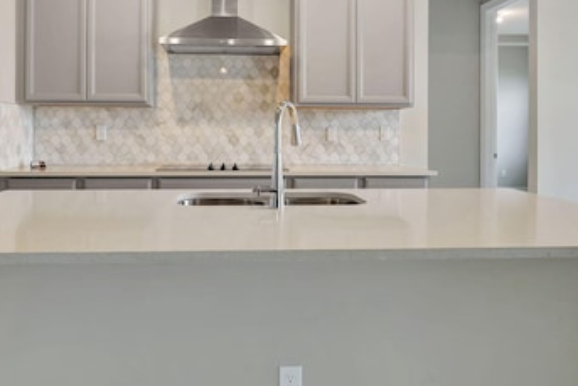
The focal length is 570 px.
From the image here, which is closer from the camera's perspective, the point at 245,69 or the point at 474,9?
the point at 245,69

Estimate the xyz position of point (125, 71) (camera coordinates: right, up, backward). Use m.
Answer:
(-1.12, 0.84, -3.83)

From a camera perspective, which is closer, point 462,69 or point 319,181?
point 319,181

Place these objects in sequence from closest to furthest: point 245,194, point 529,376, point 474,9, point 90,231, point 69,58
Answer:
point 90,231 < point 529,376 < point 245,194 < point 69,58 < point 474,9

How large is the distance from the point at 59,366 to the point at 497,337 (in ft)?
4.17

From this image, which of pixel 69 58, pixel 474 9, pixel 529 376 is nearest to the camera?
pixel 529 376

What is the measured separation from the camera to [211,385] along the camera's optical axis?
67.2 inches

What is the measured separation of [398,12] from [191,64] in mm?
1563

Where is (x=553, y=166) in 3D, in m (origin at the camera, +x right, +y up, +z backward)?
(2.09, 0.23, -4.67)

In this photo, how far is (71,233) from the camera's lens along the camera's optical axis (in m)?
1.45

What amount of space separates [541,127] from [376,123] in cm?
132

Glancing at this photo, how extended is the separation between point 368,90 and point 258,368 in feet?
8.93

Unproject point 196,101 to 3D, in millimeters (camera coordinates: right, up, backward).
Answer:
(-705, 694, -4275)

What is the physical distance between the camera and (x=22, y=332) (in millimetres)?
1615

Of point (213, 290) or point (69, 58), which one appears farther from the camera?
point (69, 58)

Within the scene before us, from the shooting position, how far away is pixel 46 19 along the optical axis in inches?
146

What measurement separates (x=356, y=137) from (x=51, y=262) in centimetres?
344

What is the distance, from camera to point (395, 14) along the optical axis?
4006 millimetres

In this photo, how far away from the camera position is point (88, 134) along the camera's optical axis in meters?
4.20

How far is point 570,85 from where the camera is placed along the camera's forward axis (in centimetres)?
462

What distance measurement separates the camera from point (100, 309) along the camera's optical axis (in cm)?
164

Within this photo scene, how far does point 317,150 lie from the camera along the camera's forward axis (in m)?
4.43

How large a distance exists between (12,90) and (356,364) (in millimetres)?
3113
